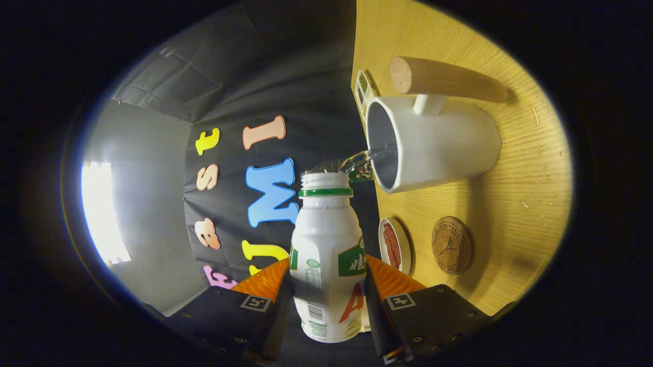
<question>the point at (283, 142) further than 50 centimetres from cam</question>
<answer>yes</answer>
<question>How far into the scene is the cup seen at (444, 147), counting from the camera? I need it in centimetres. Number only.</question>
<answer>8.5</answer>
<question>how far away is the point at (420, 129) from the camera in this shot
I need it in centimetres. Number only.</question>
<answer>8.2</answer>
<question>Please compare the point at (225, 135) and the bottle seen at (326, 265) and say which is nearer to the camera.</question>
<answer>bottle seen at (326, 265)</answer>
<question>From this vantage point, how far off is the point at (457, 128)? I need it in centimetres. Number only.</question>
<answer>8.0</answer>
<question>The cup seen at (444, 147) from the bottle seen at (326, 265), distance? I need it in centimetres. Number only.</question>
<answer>11.2</answer>
